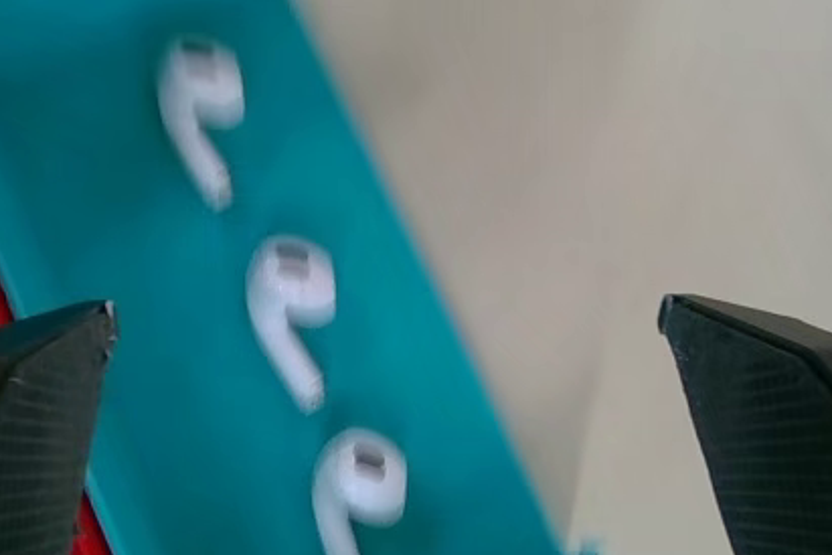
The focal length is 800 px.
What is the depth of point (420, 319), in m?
0.198
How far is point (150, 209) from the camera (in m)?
0.197
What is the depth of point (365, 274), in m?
0.199
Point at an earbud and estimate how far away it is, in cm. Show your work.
Pixel: (199, 86)
Edges: (201, 39), (201, 193)
Span in pixels = 193 - 39 = 154 px
True span: about 4.0 cm
Distance from the camera = focal length * true span / span in pixels = 800 * 4.0 / 154 = 20.8 cm
